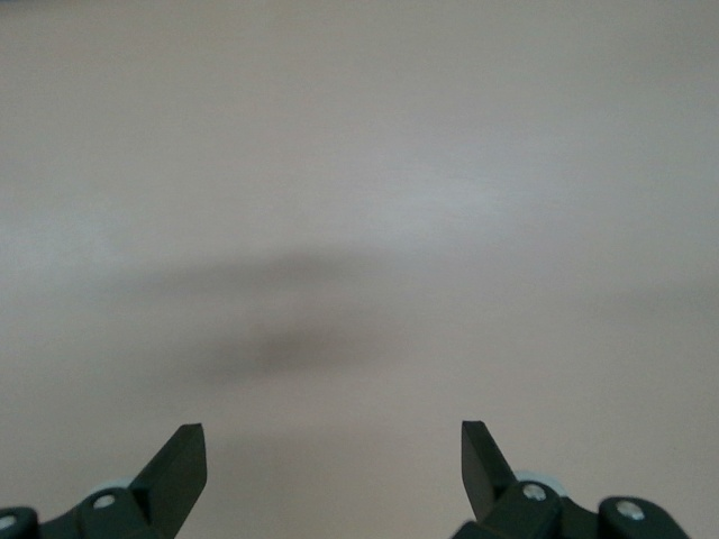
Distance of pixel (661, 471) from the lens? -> Roughly 465 millimetres.
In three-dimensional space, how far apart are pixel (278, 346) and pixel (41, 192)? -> Roughly 295 millimetres.
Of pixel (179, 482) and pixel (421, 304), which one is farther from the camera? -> Pixel (421, 304).
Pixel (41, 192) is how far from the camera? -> Roughly 450 millimetres.
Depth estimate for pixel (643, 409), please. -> Roughly 459 millimetres.
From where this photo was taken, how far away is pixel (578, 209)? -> Roughly 443 millimetres.
